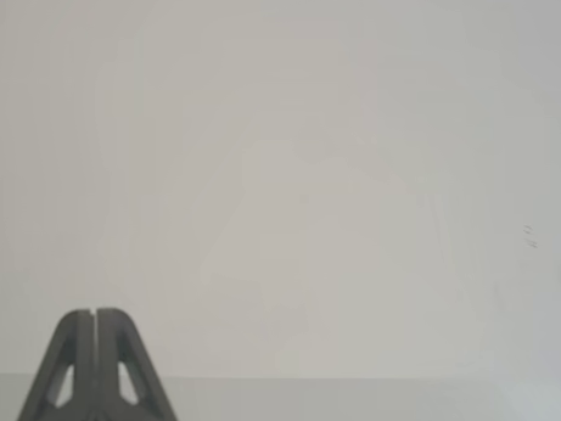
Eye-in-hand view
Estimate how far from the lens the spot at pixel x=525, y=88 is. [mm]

Roughly 554 millimetres.

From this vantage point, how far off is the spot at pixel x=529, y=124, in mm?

Roughly 577 millimetres.

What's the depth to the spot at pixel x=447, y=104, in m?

The depth is 0.559 metres.

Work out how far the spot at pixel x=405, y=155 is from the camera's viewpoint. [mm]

About 591 millimetres from the camera.

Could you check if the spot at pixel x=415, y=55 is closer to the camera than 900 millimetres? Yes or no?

yes

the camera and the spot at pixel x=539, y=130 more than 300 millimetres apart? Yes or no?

yes

